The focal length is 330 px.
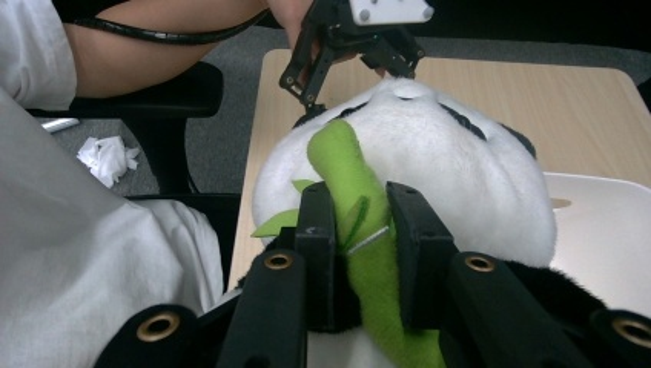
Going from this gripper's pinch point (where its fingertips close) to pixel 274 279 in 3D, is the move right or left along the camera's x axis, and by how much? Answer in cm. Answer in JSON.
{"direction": "left", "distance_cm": 1.8}

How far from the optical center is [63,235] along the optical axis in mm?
357

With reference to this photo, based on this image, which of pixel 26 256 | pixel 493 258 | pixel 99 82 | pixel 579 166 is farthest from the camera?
pixel 579 166

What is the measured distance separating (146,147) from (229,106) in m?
0.821

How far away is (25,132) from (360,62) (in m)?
0.429

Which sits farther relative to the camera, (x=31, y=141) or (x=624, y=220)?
(x=31, y=141)

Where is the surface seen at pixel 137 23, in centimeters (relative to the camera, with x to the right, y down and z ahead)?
(-19.4, -16.6, 34.3)

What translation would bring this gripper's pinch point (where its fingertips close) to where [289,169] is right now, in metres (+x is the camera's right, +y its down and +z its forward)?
(-0.023, -0.012, 0.019)

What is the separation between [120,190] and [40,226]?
859mm

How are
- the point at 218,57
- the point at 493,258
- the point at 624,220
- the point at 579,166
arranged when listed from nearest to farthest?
the point at 493,258 < the point at 624,220 < the point at 579,166 < the point at 218,57

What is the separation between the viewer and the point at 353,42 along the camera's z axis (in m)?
0.281

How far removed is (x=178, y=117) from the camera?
42.7 centimetres

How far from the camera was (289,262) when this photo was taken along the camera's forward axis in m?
0.068

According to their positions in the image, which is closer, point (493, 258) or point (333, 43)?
point (493, 258)

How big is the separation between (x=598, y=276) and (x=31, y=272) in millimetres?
558

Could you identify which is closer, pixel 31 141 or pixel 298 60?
pixel 298 60

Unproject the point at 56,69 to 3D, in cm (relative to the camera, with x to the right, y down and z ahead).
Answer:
(-27.3, -11.6, 33.6)

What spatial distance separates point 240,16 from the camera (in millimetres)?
348

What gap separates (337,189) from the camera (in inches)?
3.71

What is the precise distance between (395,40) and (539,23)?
1354mm

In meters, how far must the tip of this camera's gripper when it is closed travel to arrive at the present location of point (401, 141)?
0.030

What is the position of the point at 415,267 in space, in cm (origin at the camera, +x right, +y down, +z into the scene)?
(2.0, 1.8, 7.3)

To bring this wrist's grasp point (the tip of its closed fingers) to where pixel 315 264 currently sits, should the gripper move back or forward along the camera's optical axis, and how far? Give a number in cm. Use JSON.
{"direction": "back", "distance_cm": 3.9}

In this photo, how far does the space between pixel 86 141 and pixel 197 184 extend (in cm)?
43.6

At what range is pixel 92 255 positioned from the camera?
37.2 centimetres

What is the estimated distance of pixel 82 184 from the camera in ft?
1.272

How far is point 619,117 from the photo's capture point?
503 millimetres
